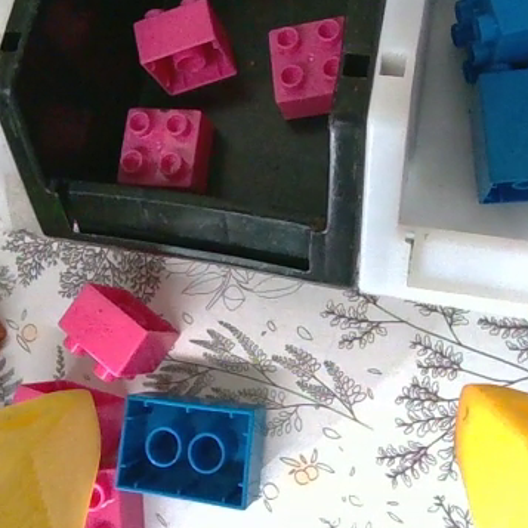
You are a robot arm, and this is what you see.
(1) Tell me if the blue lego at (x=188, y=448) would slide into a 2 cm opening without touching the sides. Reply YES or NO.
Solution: NO
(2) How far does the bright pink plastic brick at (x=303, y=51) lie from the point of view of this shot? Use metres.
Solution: 0.224
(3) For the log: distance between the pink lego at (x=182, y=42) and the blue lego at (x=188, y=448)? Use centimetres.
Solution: 14.9
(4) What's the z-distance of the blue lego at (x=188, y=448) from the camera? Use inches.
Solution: 7.7
